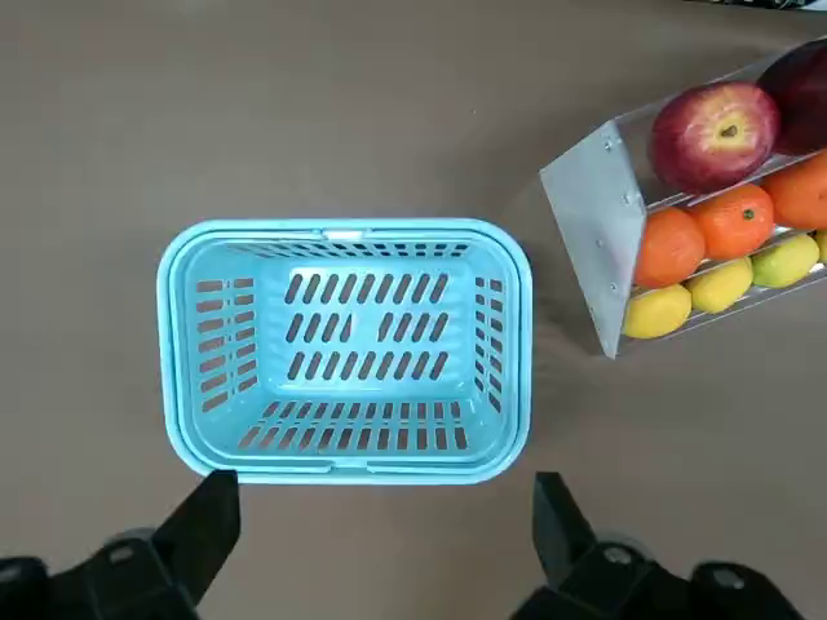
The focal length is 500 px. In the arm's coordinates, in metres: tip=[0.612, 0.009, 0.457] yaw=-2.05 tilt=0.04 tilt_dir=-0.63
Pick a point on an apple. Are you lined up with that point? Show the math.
Apple: pixel (716, 132)
Going straight down, the gripper lands at: (412, 328)
Offset right in the picture ≈ 0.212 m
Offset up in the picture ≈ 0.161 m
Picture right, in the arm's axes = (cos(yaw), sin(yaw)) = (cos(-2.05), sin(-2.05)) = (-0.461, -0.887)
Picture up, in the arm's axes = (-sin(yaw), cos(yaw)) = (0.887, -0.461)
Move = offset right * picture right + offset up * picture up = 0.212 * (-0.461, -0.887) + 0.161 * (0.887, -0.461) = (0.045, -0.262) m
Goal = tip + move = (0.612, 0.009) + (0.045, -0.262) = (0.657, -0.253) m
Length of the move = sqrt(0.045^2 + (-0.262)^2) = 0.266 m
Lined up (within 0.02 m)? 0.266 >= 0.02, so no
